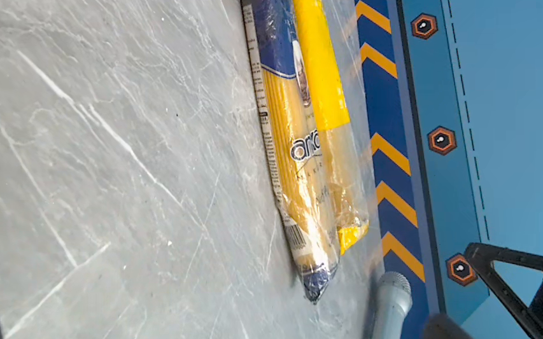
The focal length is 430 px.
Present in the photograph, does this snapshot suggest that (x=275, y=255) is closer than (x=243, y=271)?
No

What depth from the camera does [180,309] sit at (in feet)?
0.81

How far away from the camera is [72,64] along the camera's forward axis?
0.594 feet

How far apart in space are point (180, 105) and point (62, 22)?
0.09 m

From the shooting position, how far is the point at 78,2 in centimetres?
18.5

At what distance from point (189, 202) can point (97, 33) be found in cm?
10.9

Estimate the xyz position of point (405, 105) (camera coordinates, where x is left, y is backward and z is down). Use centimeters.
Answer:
(-23.8, -81.2, -11.4)

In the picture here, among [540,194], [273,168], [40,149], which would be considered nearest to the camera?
[40,149]

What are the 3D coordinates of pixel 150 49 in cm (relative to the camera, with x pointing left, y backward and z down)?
(7.0, -23.2, -6.4)

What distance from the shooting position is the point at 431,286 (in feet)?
2.62

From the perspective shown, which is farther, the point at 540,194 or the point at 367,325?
the point at 540,194

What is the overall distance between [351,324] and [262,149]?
277 millimetres

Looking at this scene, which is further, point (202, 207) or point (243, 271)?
point (243, 271)

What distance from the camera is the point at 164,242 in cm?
23.7

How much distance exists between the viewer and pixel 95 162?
0.19m

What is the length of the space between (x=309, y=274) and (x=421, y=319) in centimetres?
49.4

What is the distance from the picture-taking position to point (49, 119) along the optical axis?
0.17 meters

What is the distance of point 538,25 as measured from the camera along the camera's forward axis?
2.417 ft

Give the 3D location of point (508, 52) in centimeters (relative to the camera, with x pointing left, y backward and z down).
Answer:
(-38.9, -75.2, -18.8)

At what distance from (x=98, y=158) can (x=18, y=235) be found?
0.162 ft

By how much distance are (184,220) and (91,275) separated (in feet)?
0.24

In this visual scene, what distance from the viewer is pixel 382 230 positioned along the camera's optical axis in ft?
2.71

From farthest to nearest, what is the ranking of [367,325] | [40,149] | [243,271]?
1. [367,325]
2. [243,271]
3. [40,149]
